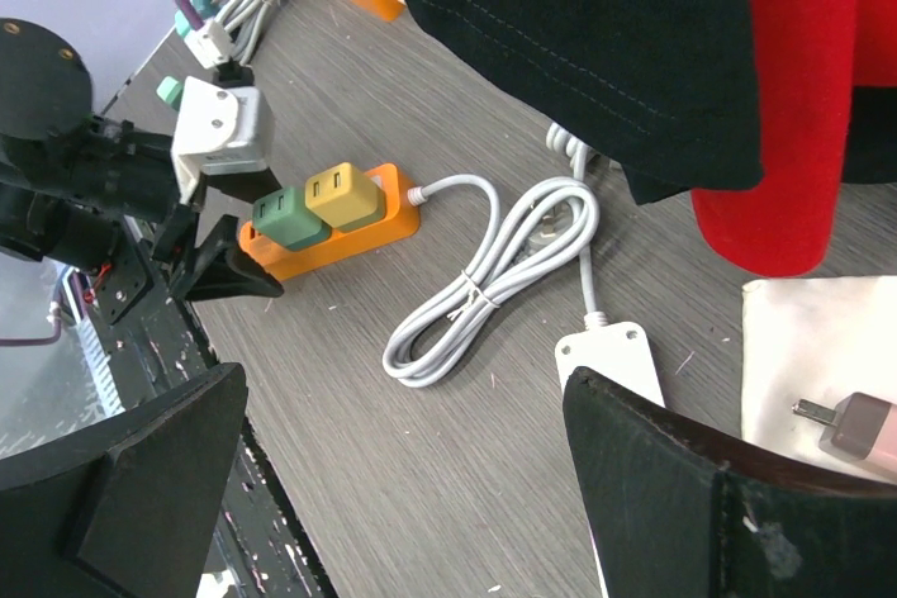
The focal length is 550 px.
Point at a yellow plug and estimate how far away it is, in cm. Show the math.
Pixel: (345, 197)
Endpoints: (312, 212), (376, 185)
Apparent span = √((376 − 312)² + (212 − 185)²) = 69 px
Actual span ≈ 4.9 cm
Depth = focal length × actual span / apparent span = 550 × 4.9 / 69 = 39.1 cm
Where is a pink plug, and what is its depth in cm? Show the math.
Pixel: (878, 433)
Endpoints: (869, 462), (888, 402)
Apparent span = √((888 − 869)² + (462 − 402)²) = 63 px
Actual span ≈ 2.7 cm
Depth = focal length × actual span / apparent span = 550 × 2.7 / 63 = 23.6 cm
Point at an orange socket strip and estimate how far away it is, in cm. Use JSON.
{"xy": [285, 262], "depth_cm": 44.9}
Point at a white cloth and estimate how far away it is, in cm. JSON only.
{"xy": [849, 335], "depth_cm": 26.4}
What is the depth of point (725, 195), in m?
0.185
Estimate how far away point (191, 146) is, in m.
0.304
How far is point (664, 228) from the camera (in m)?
0.332
